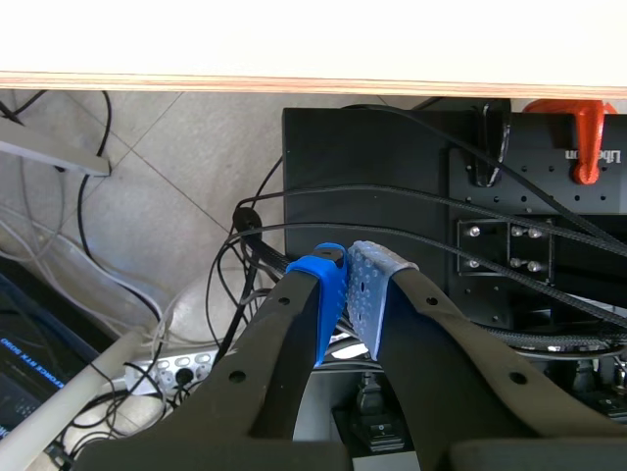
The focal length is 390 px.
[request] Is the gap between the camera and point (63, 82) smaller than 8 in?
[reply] yes
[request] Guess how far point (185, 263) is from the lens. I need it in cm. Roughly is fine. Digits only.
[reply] 84
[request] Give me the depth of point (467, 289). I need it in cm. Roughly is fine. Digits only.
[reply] 39
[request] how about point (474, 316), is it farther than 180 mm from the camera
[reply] yes
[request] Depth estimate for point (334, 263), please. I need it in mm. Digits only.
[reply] 110
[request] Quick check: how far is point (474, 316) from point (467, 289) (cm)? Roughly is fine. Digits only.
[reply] 3
